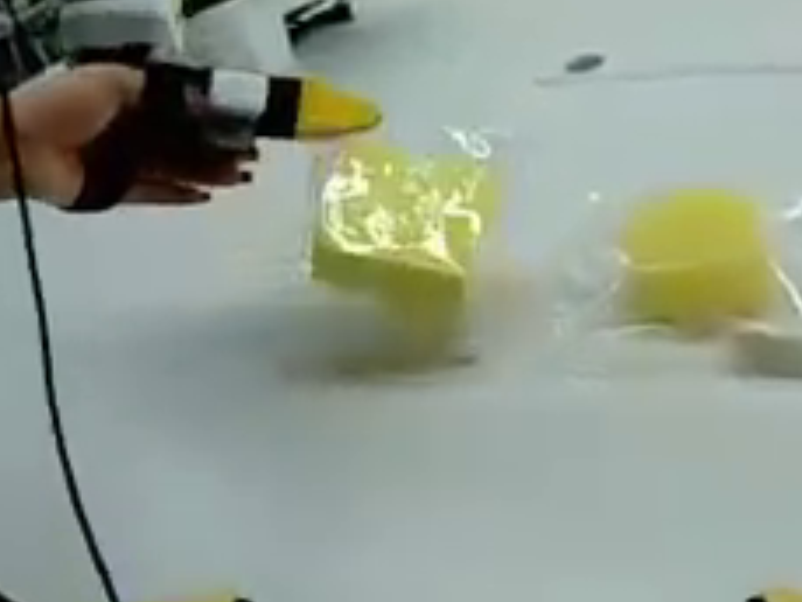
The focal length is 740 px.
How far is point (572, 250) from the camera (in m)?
0.448
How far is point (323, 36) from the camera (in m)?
1.004
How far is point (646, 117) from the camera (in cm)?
56.2
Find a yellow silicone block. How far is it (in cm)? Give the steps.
Pixel: (691, 243)
Opposite edges: (625, 259), (772, 259)
Span in the image = 772 - 625 = 147 px
Actual span: about 7.4 cm
Distance = focal length * actual span / span in the image = 740 * 7.4 / 147 = 37.3 cm
